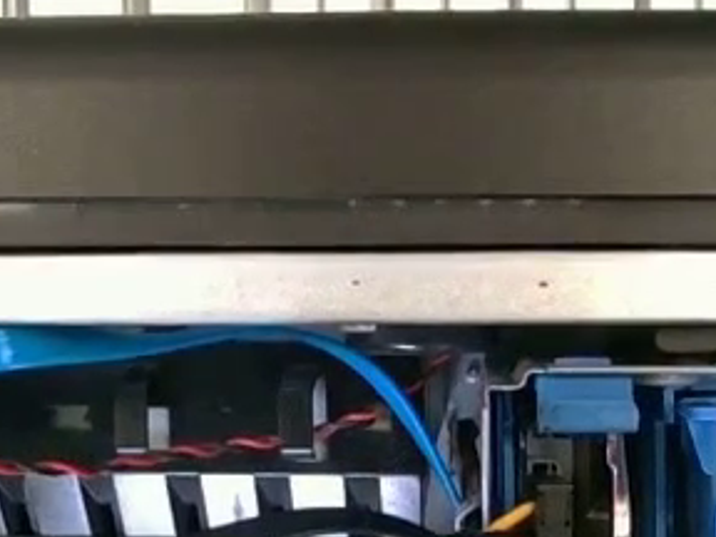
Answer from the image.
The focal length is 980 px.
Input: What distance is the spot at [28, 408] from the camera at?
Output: It's 23.1 centimetres away.
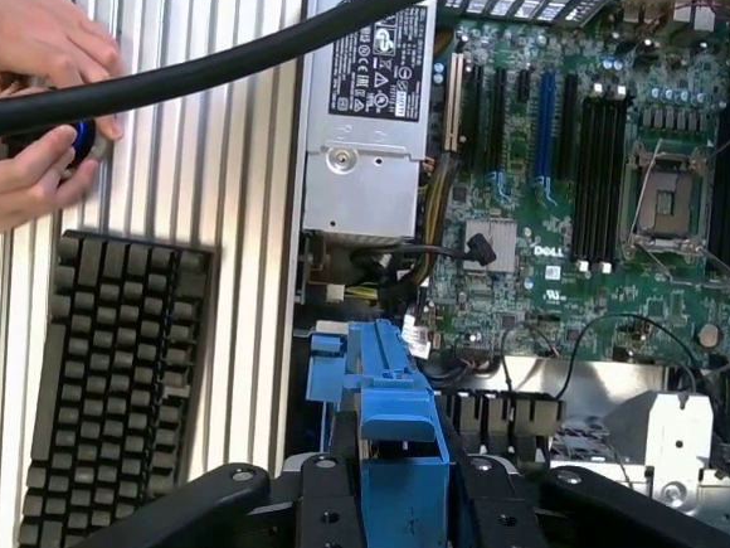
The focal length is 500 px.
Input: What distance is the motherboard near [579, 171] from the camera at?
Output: It's 43.7 centimetres away.
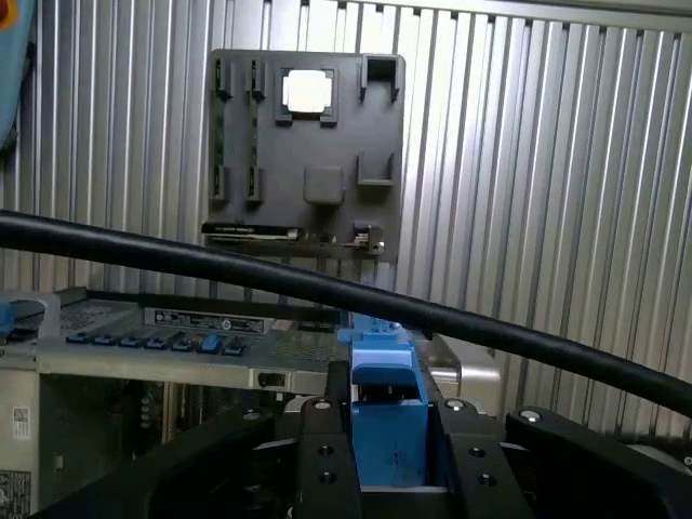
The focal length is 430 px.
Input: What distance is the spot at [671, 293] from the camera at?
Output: It's 47.2 centimetres away.
